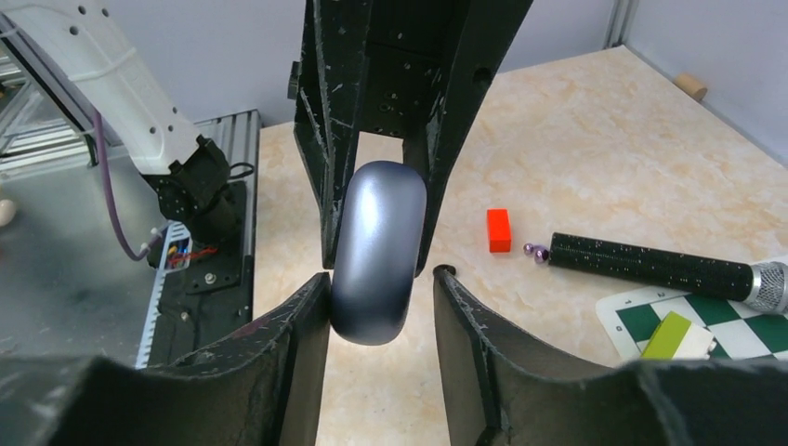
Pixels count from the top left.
- If I put my fingers on the left side of the microphone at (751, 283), from the camera's view, are they between the microphone and the red block at (499, 231)?
- yes
- If I crop the image to keep only what lies left of the gripper, will the red block at (499, 231) still be in the crop?
- no
